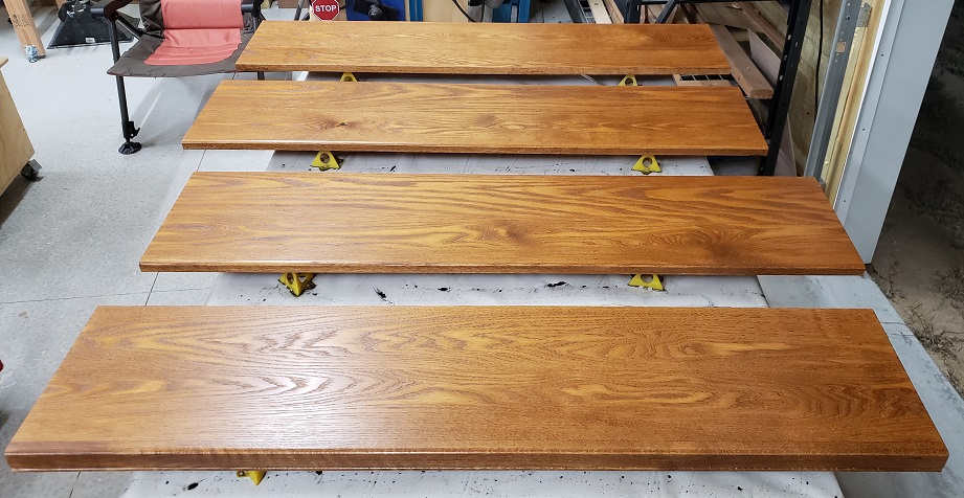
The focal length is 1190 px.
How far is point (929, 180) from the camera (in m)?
3.571
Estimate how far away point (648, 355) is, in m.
1.855
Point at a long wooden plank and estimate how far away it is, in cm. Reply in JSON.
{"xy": [501, 225], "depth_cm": 207.9}
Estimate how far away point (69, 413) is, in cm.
177.1
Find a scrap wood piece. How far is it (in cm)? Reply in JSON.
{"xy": [742, 65], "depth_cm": 313.4}
